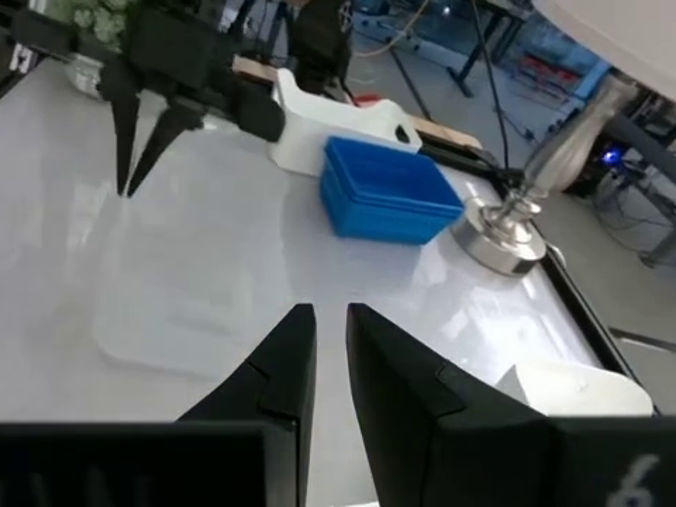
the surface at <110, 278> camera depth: 35.6 cm.
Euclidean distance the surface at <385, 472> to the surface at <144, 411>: 26.3 cm.
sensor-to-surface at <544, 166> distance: 58.1 cm.
